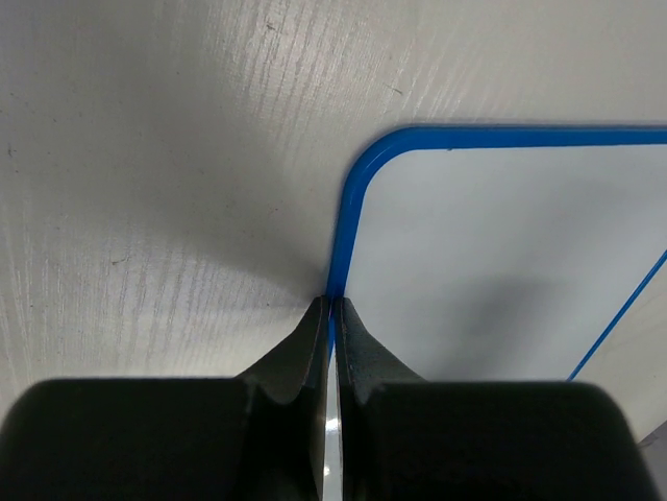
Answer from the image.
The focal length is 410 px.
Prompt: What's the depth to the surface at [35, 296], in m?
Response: about 0.110 m

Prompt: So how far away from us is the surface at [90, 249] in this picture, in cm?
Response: about 10.8 cm

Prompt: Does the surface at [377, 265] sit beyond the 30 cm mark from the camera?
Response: no

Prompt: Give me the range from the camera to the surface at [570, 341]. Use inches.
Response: about 9.7 in

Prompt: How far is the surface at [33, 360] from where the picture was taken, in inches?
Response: about 4.8 in

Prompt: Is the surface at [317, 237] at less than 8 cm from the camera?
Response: no

